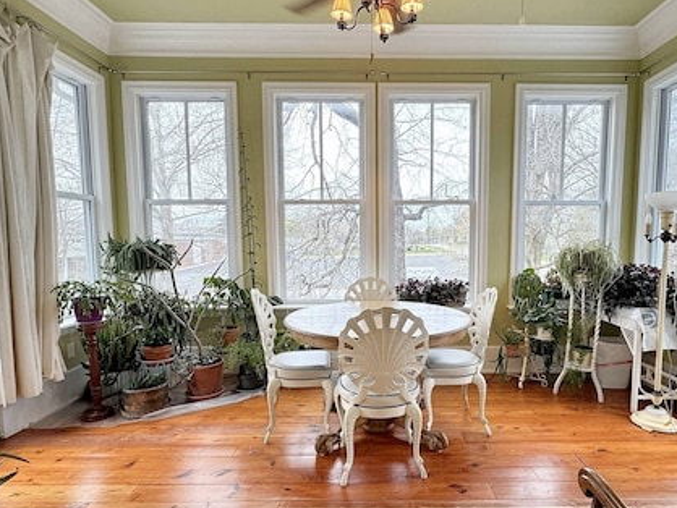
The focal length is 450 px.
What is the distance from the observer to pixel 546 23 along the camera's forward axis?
3.51 meters

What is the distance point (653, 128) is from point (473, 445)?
2890 mm

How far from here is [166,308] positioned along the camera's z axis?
3.49m

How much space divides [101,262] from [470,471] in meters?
3.24

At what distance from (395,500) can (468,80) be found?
10.5 ft

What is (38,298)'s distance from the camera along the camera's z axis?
9.98 ft

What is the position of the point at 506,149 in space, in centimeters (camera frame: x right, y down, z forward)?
(143, -87, 378)

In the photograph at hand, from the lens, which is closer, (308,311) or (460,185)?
(308,311)

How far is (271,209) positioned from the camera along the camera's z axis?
3.96m

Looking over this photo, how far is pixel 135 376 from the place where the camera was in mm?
3416

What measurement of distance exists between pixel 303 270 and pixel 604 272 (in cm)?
239

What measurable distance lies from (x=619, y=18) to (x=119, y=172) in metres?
4.16

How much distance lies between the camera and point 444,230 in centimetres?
391

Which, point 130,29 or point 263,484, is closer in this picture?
point 263,484

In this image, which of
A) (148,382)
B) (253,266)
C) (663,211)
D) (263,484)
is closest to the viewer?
(263,484)

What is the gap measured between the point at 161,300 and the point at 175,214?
2.99ft

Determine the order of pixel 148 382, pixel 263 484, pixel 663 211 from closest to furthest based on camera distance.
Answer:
pixel 263 484 → pixel 663 211 → pixel 148 382

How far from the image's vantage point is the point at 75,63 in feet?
11.8

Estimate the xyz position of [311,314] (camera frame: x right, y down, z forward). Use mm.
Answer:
(-151, 386, 2830)

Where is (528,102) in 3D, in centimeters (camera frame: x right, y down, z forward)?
(162, -127, 378)

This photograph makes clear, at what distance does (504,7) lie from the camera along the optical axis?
328 centimetres

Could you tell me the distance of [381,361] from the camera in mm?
2123
